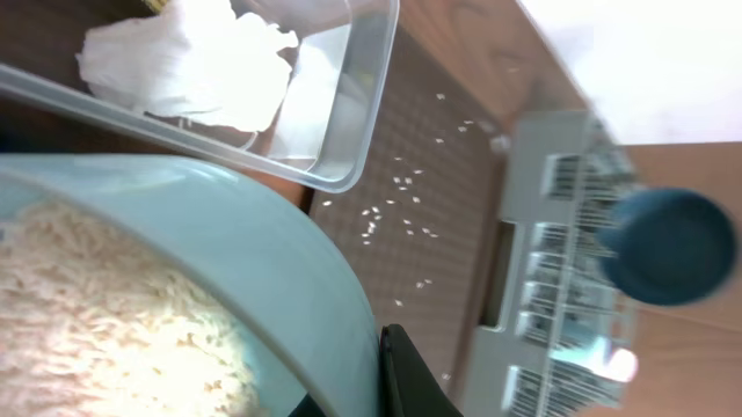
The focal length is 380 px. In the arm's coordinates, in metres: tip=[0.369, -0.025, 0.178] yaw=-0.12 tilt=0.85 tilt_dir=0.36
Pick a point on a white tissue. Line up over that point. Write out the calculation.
White tissue: at (187, 63)
Going straight down, the gripper lands at: (153, 242)
Error right in the picture ≈ 0.011 m
Error up in the picture ≈ 0.100 m
Picture right, in the arm's axes = (cos(yaw), sin(yaw)) = (cos(-0.12), sin(-0.12)) = (0.993, -0.120)
Picture up, in the arm's axes = (-sin(yaw), cos(yaw)) = (0.120, 0.993)
Move = error right × picture right + error up × picture up = 0.011 × (0.993, -0.120) + 0.100 × (0.120, 0.993) = (0.023, 0.098) m
Target = tip + move = (0.369, -0.025) + (0.023, 0.098) = (0.392, 0.073) m
Length of the move = √(0.023² + 0.098²) = 0.101 m
Lined up already (within 0.02 m)? 0.101 ≥ 0.02, so no
